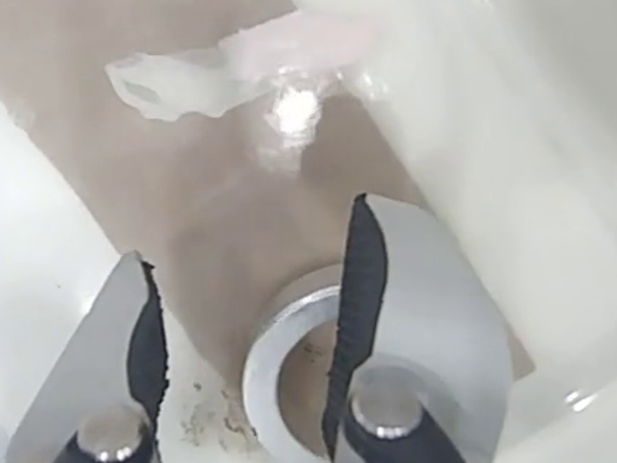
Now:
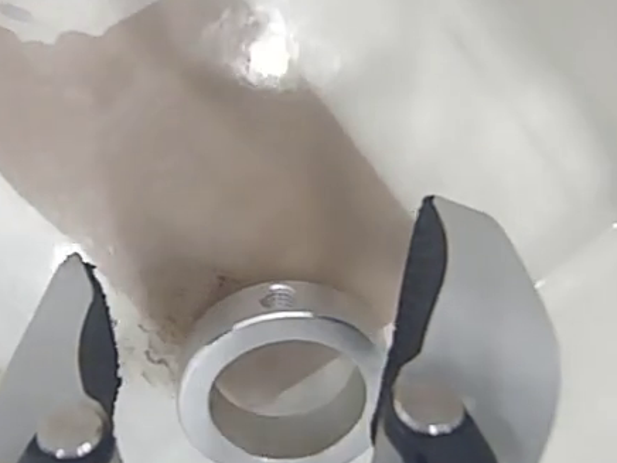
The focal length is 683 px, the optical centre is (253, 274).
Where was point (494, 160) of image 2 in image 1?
[575, 252]
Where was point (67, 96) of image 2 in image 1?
[179, 170]
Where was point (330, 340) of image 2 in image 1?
hidden
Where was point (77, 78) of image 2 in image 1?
[190, 154]
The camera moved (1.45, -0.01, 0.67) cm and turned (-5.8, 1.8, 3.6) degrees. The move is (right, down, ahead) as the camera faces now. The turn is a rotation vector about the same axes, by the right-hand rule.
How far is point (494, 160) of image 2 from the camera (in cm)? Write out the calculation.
Match in image 1: (575, 252)
Lens distortion: small
With the camera's turn undone = (575, 252) rotated by (5.8, -1.8, -3.6) degrees = (548, 164)
Parallax in x = 548 − 494 = 54 px
Pixels from centre = 548 − 253 = 295 px
Depth = (focal length × move right − pixels from centre × move ahead) ÷ parallax = (683 × 1.45 − 295 × 0.67) ÷ 54 = (990.35 − 197.65) ÷ 54 = 792.7 ÷ 54 = 14.7 cm
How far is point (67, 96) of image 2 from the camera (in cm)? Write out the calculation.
Match in image 1: (179, 170)
Lens distortion: small
With the camera's turn undone = (179, 170) rotated by (5.8, -1.8, -3.6) degrees = (147, 103)
Parallax in x = 147 − 67 = 80 px
Pixels from centre = 147 − 253 = -106 px
Depth = (focal length × move right − pixels from centre × move ahead) ÷ parallax = (683 × 1.45 − (-106) × 0.67) ÷ 80 = (990.35 − (-71.02)) ÷ 80 = 1061.37 ÷ 80 = 13.3 cm
